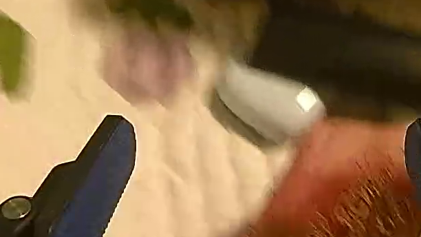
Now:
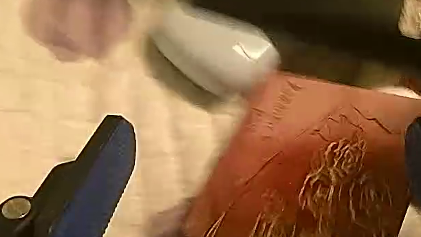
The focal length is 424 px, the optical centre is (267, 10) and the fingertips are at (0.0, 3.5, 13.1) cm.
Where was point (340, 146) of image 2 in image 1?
[373, 173]
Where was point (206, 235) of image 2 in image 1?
out of view
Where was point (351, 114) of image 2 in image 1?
[383, 147]
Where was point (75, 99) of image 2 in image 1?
[148, 141]
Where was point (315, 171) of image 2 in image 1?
[352, 194]
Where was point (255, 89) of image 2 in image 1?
[304, 135]
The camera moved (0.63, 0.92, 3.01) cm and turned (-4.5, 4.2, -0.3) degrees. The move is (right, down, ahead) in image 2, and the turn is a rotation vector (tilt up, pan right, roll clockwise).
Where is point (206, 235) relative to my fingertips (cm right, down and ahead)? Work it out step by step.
Same point in image 1: out of view, so can't triangulate
Estimated depth: about 11.8 cm
Right of the camera: about -1.9 cm
Down from the camera: about 7.0 cm
Offset = (right, down, depth) - fingertips = (-1.9, 7.0, 11.8) - (0.0, 3.5, 13.1) = (-1.9, 3.5, -1.3) cm
Between the fingers? no
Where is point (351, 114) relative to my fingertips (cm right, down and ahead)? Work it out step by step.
Same point in image 1: (383, 147)
Lens distortion: too large to triangulate
Estimated depth: about 13.3 cm
Right of the camera: about 2.7 cm
Down from the camera: about 3.4 cm
Offset = (right, down, depth) - fingertips = (2.7, 3.4, 13.3) - (0.0, 3.5, 13.1) = (2.7, -0.1, 0.2) cm
Between the fingers? maybe
